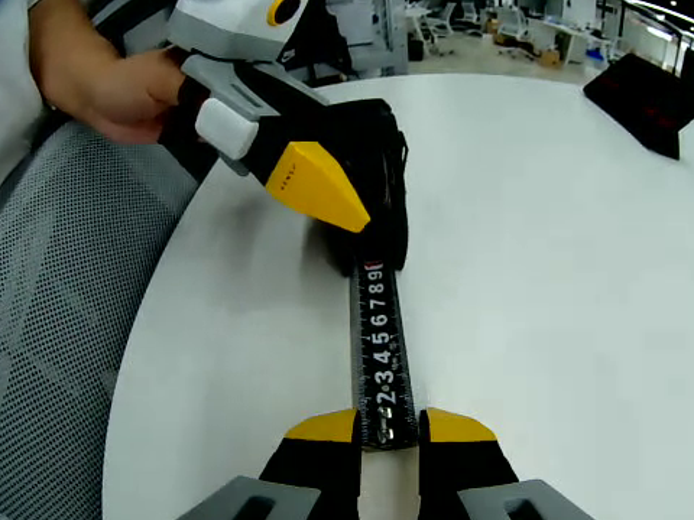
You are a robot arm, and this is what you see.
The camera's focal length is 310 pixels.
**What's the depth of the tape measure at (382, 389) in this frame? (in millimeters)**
117 mm

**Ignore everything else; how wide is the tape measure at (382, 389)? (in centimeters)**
2.3 cm

